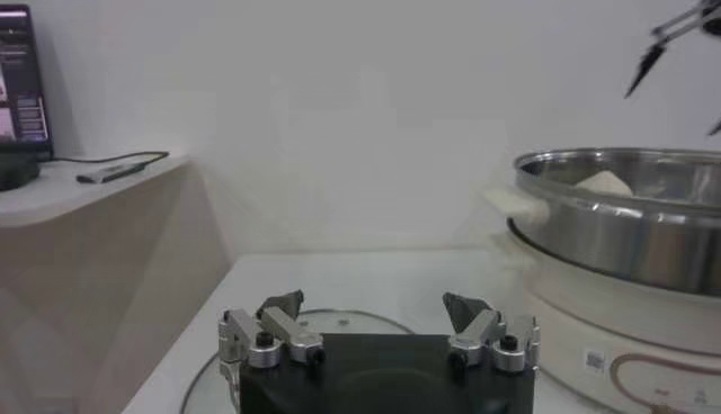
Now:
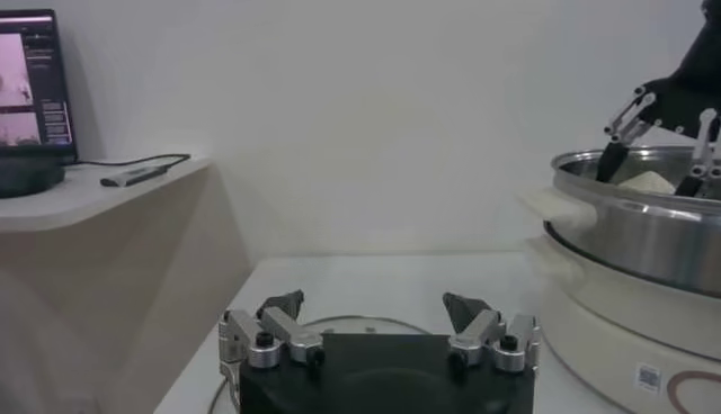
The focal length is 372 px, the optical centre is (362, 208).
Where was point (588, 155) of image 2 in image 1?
[549, 156]
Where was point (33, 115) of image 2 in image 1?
[7, 111]
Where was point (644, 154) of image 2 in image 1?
[598, 155]
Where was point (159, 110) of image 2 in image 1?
[137, 108]
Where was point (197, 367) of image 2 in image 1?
[173, 359]
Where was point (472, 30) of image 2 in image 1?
[445, 35]
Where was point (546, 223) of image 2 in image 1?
[509, 220]
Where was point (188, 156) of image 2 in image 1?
[167, 154]
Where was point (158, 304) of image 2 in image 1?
[137, 301]
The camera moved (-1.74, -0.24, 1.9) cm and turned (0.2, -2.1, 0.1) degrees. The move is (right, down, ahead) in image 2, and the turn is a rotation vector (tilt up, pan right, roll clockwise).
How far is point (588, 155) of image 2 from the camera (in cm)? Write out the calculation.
Same point in image 1: (549, 156)
Lens distortion: small
With the camera's turn undone = (549, 156) rotated by (-0.2, 2.1, -0.1) degrees = (566, 156)
Disparity in x = 566 - 588 = -22 px
Pixels from centre = 566 - 362 = 204 px
Depth = (focal length * move right - pixels from centre * move ahead) / disparity = (372 * (-1.74) - 204 * 1.9) / (-22) = (-647.28 - 387.6) / (-22) = -1034.88 / (-22) = 47.0 cm
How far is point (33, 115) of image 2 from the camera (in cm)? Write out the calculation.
Same point in image 1: (7, 111)
Lens distortion: small
With the camera's turn undone = (7, 111) rotated by (-0.2, 2.1, -0.1) degrees = (32, 116)
Disparity in x = 32 - 33 = -1 px, too small to triangulate
Depth ~ 65.7 cm
